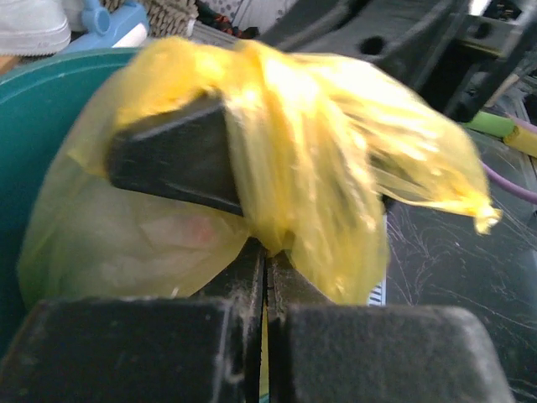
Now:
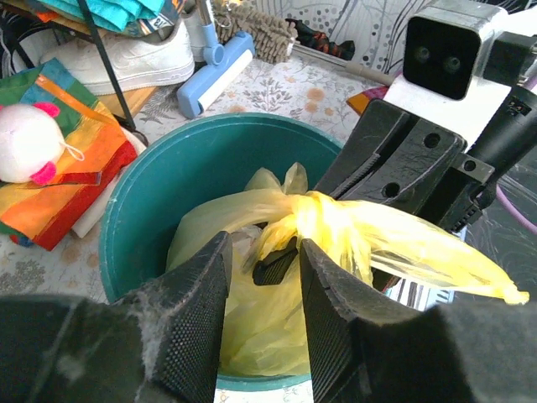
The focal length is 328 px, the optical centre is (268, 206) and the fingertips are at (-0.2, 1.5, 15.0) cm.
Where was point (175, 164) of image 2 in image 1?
[44, 118]
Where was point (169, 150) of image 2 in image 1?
[29, 94]
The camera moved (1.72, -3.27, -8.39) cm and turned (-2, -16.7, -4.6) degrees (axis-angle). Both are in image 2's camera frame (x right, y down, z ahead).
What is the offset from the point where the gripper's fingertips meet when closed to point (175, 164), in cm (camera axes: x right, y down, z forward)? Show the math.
In image 1: (44, 118)
Lens distortion: small
Without the rotation = (44, 118) rotated by (2, 16.7, 4.6) degrees = (169, 106)
Shift in y = 106 - 164 = -58 px
Pixels from centre = 106 - 206 = -100 px
Depth = (focal length * move down - pixels from centre * move ahead) / shift = (328 * (-3.27) - (-100) * (-8.39)) / (-58) = (-1072.56 - 839) / (-58) = -1911.56 / (-58) = 33.0 cm
Right of the camera = (x - centre x) * depth / focal length = (175 - 268) * 33.0 / 328 = -9.4 cm
Down from the camera = (y - centre y) * depth / focal length = (164 - 206) * 33.0 / 328 = -4.2 cm
Offset = (right, down, depth) - fingertips = (-9.4, -4.2, 33.0) - (-0.2, 1.5, 15.0) = (-9.2, -5.7, 18.0) cm
Between the fingers? no
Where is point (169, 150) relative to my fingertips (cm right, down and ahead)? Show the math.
In image 1: (29, 94)
Lens distortion: small
Without the rotation = (29, 94) rotated by (2, 16.7, 4.6) degrees = (159, 85)
Shift in y = 85 - 150 = -65 px
Pixels from centre = 85 - 206 = -121 px
Depth = (focal length * move down - pixels from centre * move ahead) / shift = (328 * (-3.27) - (-121) * (-8.39)) / (-65) = (-1072.56 - 1015.19) / (-65) = -2087.75 / (-65) = 32.1 cm
Right of the camera ≈ -9.9 cm
Down from the camera ≈ -5.6 cm
Offset = (right, down, depth) - fingertips = (-9.9, -5.6, 32.1) - (-0.2, 1.5, 15.0) = (-9.7, -7.1, 17.1) cm
Between the fingers? no
